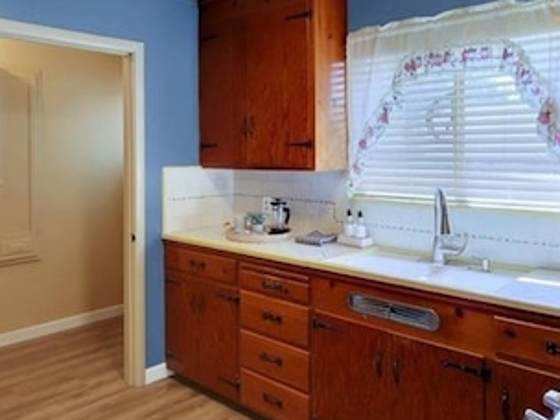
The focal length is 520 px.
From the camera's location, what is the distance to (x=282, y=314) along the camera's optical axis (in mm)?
2760

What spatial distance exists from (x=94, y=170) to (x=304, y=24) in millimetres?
2542

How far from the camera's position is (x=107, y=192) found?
4671 mm

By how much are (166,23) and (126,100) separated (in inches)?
22.9

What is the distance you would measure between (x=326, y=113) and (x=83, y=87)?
2.44 m

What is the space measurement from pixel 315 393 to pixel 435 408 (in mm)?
639

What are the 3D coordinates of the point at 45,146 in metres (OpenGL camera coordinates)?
(-1.94, 0.53, -4.18)

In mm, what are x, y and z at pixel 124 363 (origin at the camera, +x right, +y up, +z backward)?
(-1046, -1006, -3573)

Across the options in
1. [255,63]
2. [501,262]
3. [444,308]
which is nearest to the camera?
[444,308]

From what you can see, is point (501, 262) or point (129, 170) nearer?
point (501, 262)

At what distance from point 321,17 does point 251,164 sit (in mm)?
991

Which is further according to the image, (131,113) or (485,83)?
(131,113)

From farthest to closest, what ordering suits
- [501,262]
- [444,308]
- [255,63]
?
[255,63] → [501,262] → [444,308]

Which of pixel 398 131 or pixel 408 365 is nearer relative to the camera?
pixel 408 365

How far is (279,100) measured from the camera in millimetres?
3053

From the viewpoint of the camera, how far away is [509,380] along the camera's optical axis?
6.58ft

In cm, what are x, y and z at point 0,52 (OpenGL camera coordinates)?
(-219, 124, -387)

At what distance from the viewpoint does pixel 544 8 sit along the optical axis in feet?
7.48

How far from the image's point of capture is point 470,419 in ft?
6.95

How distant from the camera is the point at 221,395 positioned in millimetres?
3186

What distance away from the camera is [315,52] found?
2.89 metres

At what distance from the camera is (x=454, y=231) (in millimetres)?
2716

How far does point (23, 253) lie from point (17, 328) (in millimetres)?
585
